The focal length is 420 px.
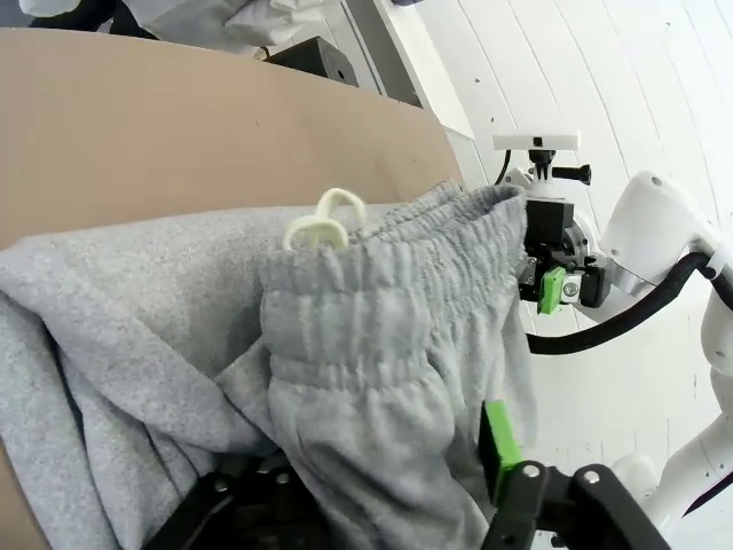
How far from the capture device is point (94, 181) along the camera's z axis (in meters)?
0.112

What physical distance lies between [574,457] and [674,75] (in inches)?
74.36

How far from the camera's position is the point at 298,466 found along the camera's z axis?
9.9 centimetres

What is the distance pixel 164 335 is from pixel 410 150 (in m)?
0.380

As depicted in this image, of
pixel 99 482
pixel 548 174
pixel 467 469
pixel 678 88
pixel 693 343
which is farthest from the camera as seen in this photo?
pixel 693 343

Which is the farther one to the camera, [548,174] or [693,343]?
[693,343]

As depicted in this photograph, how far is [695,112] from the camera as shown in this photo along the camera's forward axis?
1.230 m

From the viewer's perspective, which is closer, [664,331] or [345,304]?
[345,304]

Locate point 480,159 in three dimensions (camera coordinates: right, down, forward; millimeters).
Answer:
(461, -477, 1566)

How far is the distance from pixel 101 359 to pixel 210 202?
3.49 inches

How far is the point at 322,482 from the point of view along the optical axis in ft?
0.321

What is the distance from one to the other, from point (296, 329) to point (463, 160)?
1.629m

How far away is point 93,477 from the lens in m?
0.084

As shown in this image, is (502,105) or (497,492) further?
(502,105)

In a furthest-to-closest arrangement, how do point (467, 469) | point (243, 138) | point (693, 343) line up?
1. point (693, 343)
2. point (243, 138)
3. point (467, 469)

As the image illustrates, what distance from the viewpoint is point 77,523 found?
0.249ft

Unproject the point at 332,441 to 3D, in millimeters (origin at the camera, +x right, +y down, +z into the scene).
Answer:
(-8, 39, 95)

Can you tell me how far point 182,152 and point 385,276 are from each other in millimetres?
105

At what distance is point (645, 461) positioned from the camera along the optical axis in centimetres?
63.1

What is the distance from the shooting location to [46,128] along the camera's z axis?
3.83 inches

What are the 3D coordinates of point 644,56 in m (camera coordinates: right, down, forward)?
(1.128, -0.899, 1.226)

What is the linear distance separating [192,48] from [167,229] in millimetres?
107

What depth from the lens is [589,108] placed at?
138.7 cm
